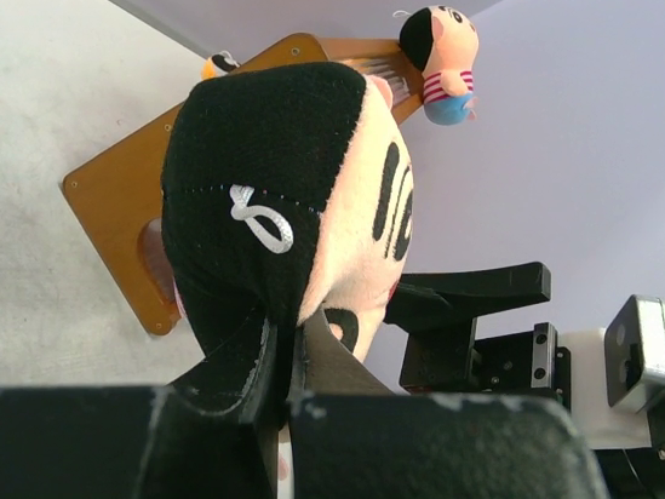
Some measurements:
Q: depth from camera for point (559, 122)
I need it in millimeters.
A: 843 millimetres
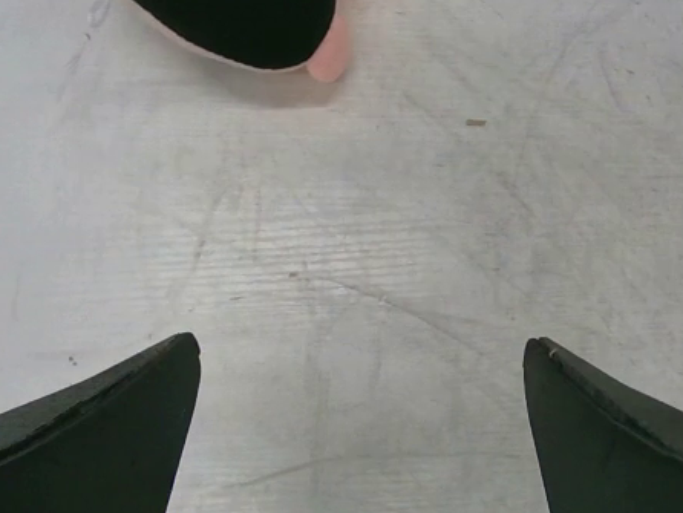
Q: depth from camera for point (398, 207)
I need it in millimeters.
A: 308 millimetres
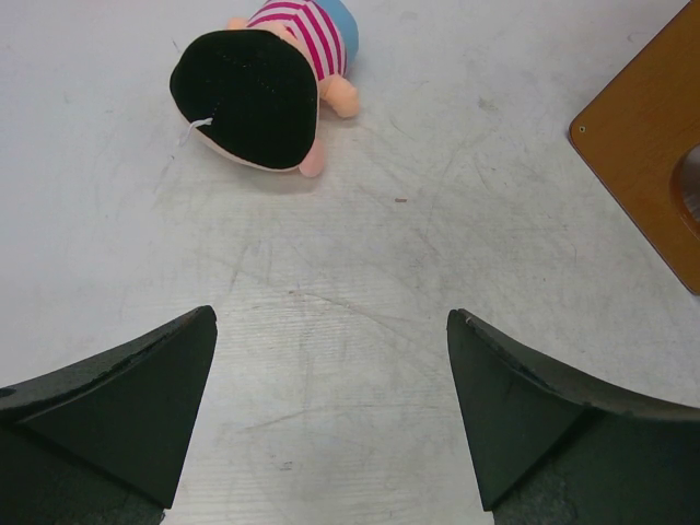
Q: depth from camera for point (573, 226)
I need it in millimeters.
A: 376 millimetres
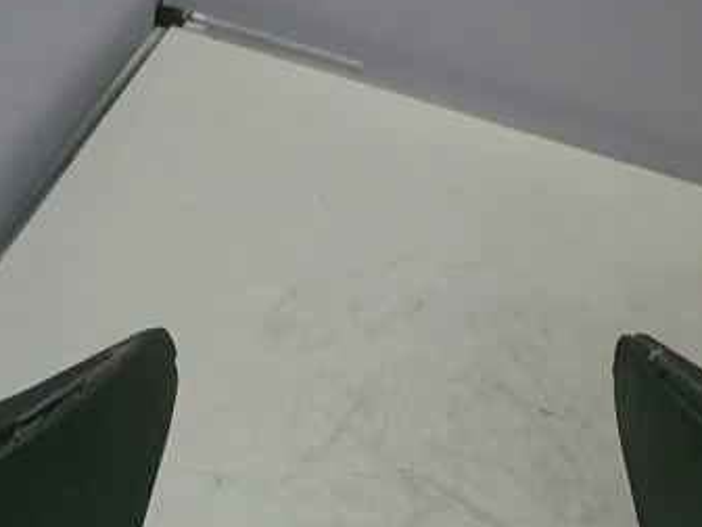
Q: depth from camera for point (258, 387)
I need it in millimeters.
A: 544 millimetres
